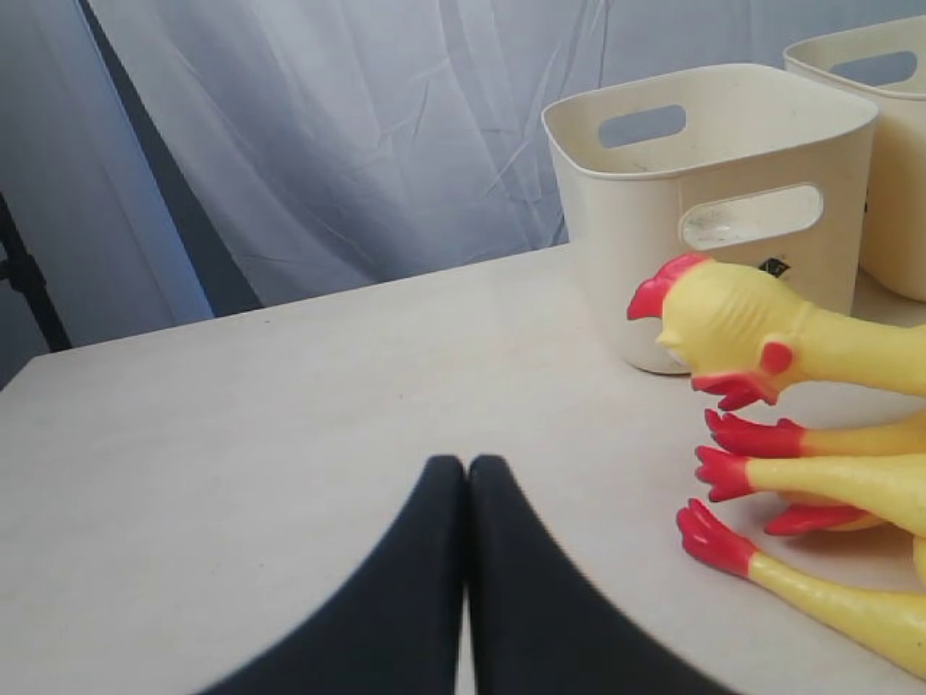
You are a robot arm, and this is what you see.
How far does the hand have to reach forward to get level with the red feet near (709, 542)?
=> Only counting the approach direction, the red feet near (709, 542) is forward of the fingertip plane by 0.165 m.
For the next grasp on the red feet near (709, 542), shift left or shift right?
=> Measured against the claw, the red feet near (709, 542) lies right.
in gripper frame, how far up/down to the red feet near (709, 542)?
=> In the gripper's own frame, the vertical correction needed to align with the red feet near (709, 542) is 0.136 m down.
